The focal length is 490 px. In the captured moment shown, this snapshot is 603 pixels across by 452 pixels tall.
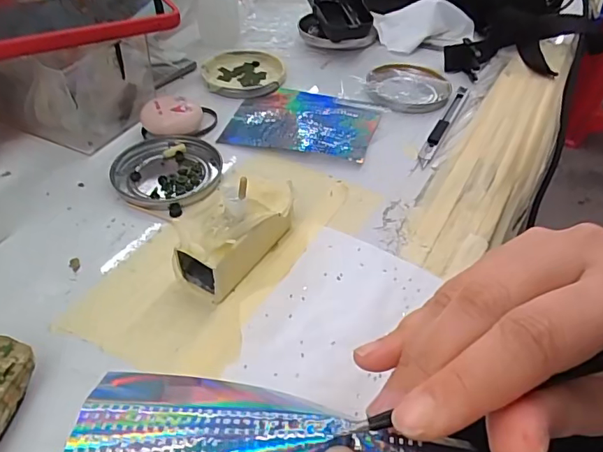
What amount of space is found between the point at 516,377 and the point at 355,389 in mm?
127

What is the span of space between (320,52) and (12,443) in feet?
1.435

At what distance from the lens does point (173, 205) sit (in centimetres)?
33.8

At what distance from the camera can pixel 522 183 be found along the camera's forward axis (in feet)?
1.224

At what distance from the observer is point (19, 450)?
0.731 feet

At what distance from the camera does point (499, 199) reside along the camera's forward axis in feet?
1.153

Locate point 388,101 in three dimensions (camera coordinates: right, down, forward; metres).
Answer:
(0.079, -0.112, 0.437)

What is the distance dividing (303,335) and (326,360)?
0.020 meters

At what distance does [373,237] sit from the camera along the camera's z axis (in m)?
0.326

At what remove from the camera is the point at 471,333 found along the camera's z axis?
14.4 centimetres

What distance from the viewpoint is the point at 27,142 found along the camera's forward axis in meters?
0.397

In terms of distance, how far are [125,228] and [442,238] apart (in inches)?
8.39

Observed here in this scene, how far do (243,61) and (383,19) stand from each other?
198 millimetres

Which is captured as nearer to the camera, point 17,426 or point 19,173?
point 17,426

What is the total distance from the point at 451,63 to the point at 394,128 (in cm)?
13.1

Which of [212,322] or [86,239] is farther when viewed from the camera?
[86,239]

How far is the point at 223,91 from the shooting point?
455 millimetres

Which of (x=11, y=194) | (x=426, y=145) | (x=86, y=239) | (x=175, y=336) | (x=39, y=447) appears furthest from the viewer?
(x=426, y=145)

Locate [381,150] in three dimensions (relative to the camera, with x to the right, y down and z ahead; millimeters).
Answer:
(67, -63, 402)

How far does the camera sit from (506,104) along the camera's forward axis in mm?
440

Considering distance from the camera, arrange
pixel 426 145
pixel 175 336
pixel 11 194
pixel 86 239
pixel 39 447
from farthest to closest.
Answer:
1. pixel 426 145
2. pixel 11 194
3. pixel 86 239
4. pixel 175 336
5. pixel 39 447

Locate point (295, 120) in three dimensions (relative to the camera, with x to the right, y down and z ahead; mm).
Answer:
(-5, -90, 414)

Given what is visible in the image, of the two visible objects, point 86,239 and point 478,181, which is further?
point 478,181
